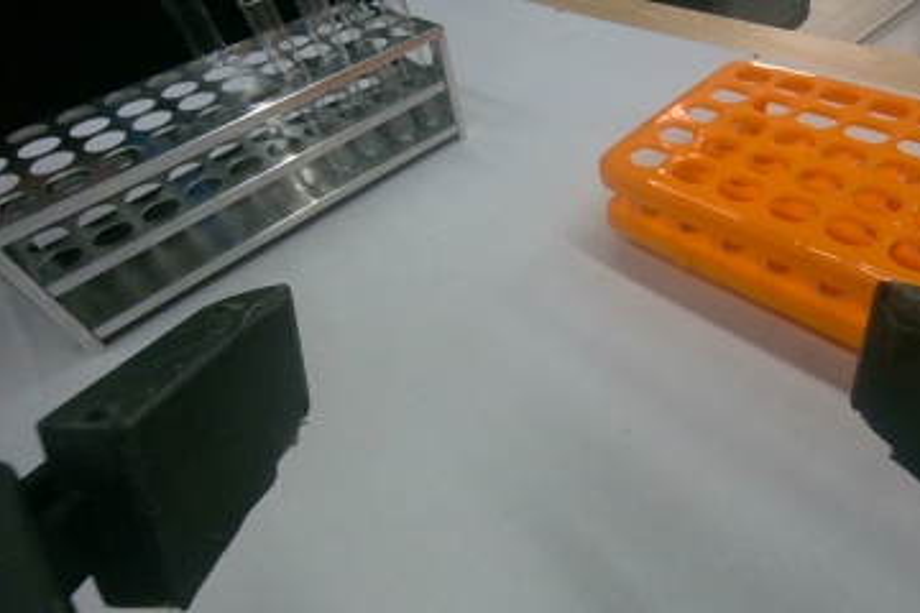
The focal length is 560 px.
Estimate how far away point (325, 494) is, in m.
0.206
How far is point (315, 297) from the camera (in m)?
0.281
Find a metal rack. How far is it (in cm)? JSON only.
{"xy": [157, 149], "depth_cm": 25.5}
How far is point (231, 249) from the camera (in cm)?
29.4
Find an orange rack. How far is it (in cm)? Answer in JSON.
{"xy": [811, 185], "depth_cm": 22.8}
